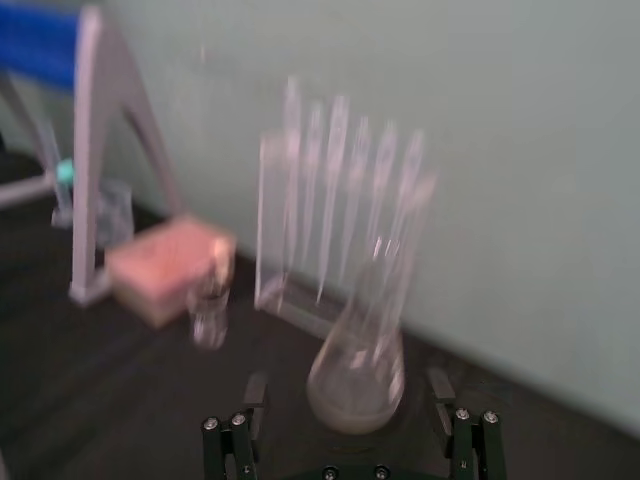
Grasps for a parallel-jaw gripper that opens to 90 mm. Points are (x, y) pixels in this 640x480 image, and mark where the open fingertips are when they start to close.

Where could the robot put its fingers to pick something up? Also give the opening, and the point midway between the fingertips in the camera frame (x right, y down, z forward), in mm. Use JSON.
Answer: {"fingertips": [[179, 321], [239, 314]], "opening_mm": 59, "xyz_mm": [-116, 73, 400]}

